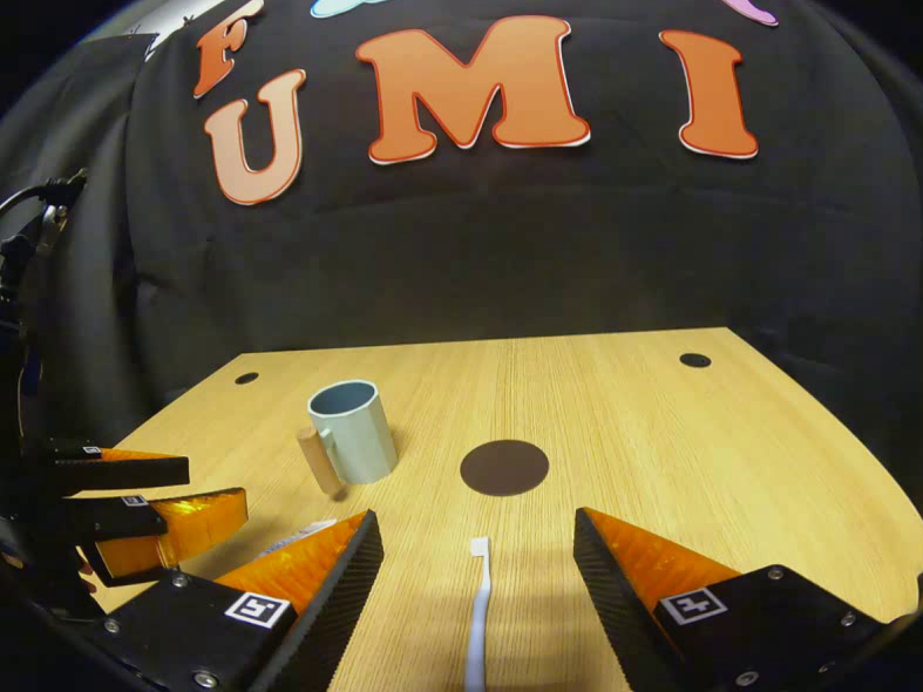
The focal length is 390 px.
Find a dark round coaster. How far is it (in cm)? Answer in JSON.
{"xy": [502, 469], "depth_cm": 36.0}
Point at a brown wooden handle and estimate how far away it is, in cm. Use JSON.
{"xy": [310, 442], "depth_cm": 31.0}
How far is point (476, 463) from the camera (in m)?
0.37
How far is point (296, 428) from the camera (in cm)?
48.5
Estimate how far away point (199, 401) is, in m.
0.60
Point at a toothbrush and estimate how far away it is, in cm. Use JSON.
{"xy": [476, 542], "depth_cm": 27.9}
